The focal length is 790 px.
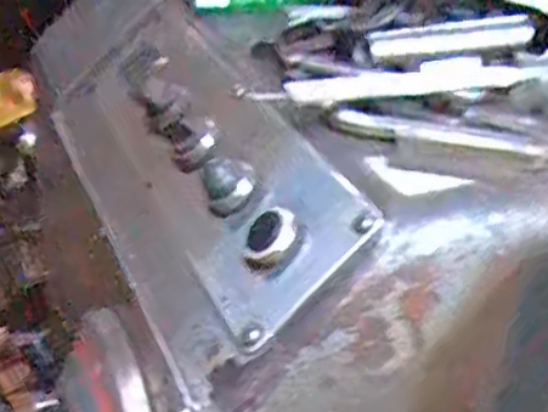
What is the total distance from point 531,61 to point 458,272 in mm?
164

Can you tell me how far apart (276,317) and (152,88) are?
0.197m

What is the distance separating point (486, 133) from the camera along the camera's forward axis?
390 mm

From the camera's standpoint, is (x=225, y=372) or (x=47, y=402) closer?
(x=225, y=372)

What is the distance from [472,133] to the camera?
1.273 feet

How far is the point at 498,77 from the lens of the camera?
17.34 inches

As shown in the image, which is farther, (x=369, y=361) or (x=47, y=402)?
(x=47, y=402)

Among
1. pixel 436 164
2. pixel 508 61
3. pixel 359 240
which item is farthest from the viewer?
pixel 508 61

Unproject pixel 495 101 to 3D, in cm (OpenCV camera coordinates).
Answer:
(11.8, -5.6, 41.8)

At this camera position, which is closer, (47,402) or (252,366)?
(252,366)

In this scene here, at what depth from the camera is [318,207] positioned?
1.163 feet

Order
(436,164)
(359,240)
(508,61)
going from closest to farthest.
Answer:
(359,240) → (436,164) → (508,61)

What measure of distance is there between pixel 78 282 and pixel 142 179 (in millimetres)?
146

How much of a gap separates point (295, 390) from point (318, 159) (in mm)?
107

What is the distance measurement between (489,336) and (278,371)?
111 mm

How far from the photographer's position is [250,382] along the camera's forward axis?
335mm

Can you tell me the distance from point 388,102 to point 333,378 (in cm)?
14.1

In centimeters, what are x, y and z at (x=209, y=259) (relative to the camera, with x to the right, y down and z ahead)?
(-3.2, 2.7, 39.9)

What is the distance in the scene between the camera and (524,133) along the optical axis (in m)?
0.396

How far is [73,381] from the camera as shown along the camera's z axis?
1.491 feet

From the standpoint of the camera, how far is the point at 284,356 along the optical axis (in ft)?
1.102

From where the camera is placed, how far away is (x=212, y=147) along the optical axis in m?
0.425

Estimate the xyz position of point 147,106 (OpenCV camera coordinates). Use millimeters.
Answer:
(-75, -59, 478)
